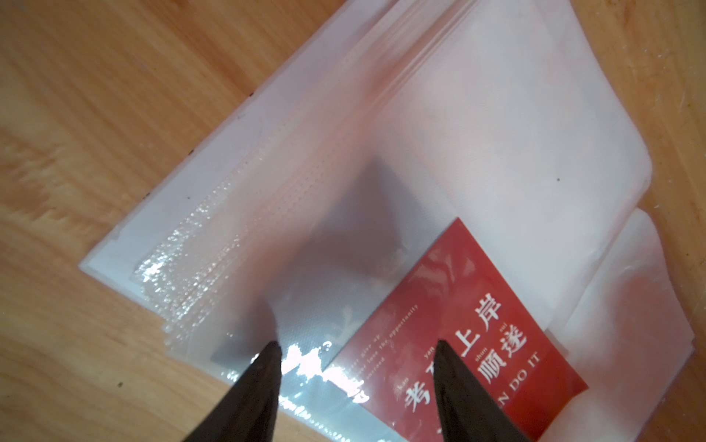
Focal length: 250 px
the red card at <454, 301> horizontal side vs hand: Right.
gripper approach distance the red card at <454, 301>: 4 centimetres.
